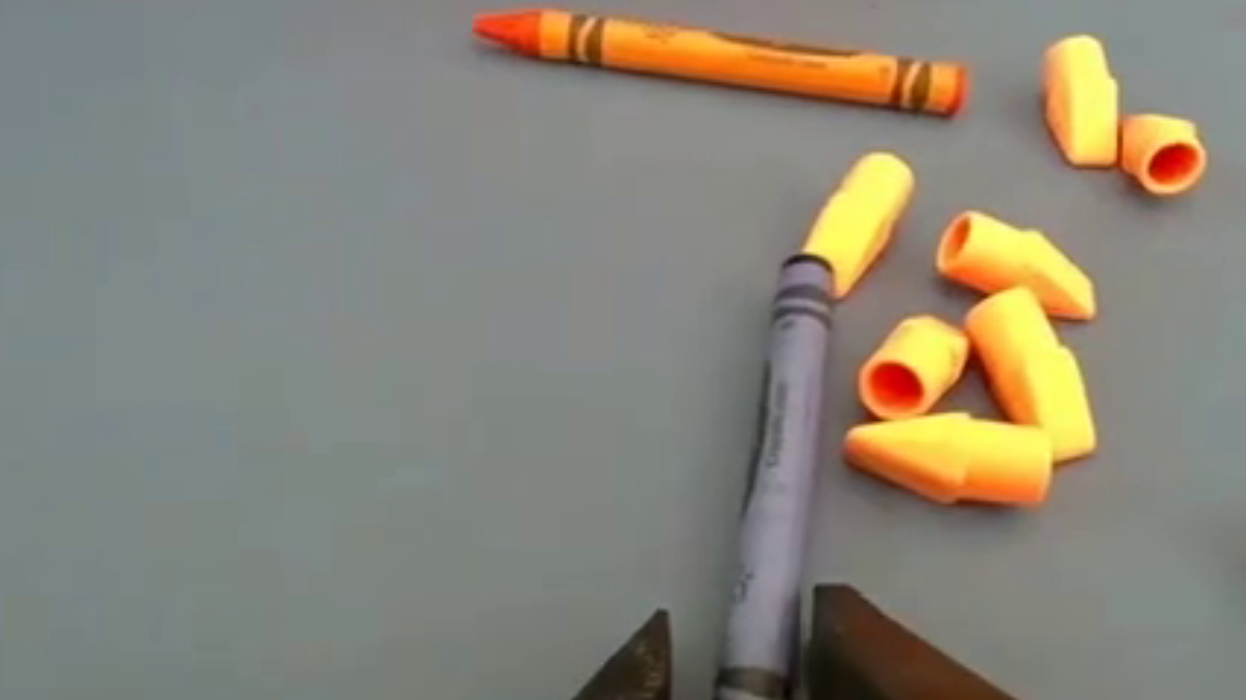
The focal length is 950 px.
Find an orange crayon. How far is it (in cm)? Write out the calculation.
Location: (634, 45)
Edge pixels: (473, 23), (964, 91)
Size in pixels = √((964 − 473)² + (91 − 23)²) = 496 px
Actual size ≈ 7.7 cm
Distance from the camera = focal length × actual size ÷ size in pixels = 950 × 7.7 ÷ 496 = 14.7 cm
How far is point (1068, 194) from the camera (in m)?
0.14
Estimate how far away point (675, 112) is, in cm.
14.4
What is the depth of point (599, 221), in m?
0.13
